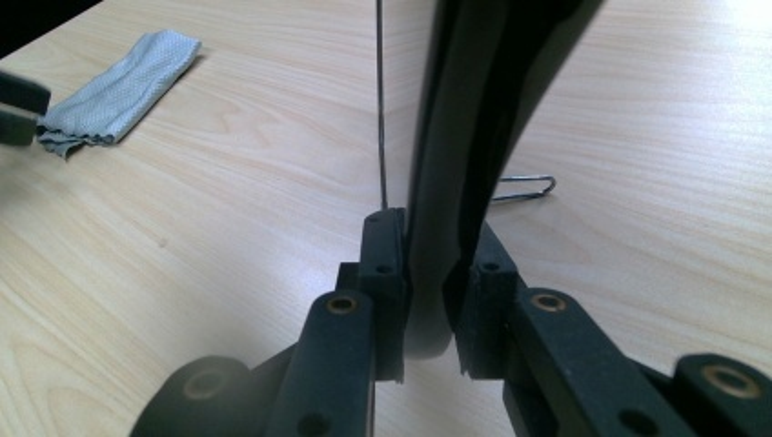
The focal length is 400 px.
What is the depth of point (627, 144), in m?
0.21
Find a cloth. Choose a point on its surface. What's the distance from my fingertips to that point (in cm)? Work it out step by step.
Where the fingertips would meet: at (416, 241), depth ≈ 11.2 cm
Cloth: at (117, 86), depth ≈ 33.2 cm
Forward = object depth − fingertip depth = 33.2 − 11.2 = 22.0 cm
Right of the fingertips ≈ -23.5 cm
Down from the fingertips ≈ -11.8 cm
Distance = √(forward² + right² + down²) = √(22.0² + (-23.5)² + (-11.8)²) = 34.3 cm
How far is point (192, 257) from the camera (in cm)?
21.4
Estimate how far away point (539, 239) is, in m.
0.18
